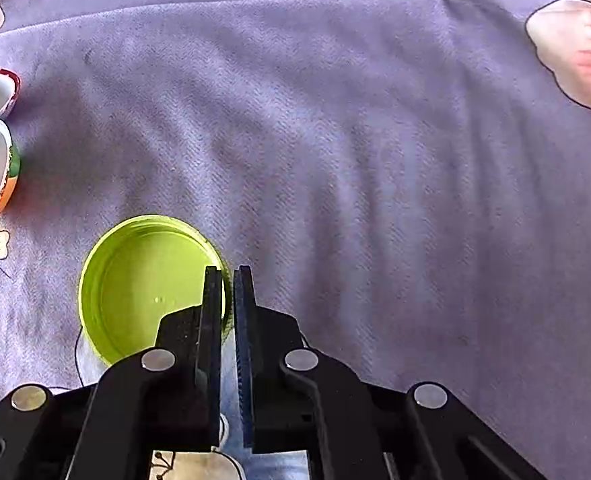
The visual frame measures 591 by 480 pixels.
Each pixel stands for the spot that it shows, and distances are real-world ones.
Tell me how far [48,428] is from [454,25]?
0.764 feet

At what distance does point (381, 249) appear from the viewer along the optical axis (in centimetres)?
17.3

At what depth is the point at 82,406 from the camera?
0.07m

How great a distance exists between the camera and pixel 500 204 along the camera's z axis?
170 mm

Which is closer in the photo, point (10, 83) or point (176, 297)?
point (176, 297)

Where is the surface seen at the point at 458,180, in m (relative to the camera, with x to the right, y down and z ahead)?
(0.074, -0.024, 0.174)

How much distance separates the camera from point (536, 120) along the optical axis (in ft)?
0.57

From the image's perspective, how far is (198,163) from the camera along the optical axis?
0.618 ft

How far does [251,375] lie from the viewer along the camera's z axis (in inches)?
3.29

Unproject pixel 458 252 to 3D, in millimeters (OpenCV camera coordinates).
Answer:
(70, 7, 168)

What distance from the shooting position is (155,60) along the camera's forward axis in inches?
7.97

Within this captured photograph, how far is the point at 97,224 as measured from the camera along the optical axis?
187 millimetres

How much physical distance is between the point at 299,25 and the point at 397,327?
0.515ft

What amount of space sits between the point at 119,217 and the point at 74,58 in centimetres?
11.3

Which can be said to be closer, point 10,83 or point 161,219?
point 161,219

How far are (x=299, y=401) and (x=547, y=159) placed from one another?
16.6 centimetres

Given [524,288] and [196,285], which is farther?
[524,288]

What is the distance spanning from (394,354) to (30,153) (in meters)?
0.22

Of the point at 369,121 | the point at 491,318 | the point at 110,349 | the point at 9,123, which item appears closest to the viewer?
the point at 110,349

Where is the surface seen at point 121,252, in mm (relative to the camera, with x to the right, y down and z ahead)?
(-61, 6, 138)

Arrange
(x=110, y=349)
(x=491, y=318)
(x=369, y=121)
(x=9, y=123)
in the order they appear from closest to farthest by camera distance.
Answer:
1. (x=110, y=349)
2. (x=491, y=318)
3. (x=369, y=121)
4. (x=9, y=123)

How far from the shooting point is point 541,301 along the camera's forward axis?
0.16m

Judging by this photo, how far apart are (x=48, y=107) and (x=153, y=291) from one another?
0.494 ft
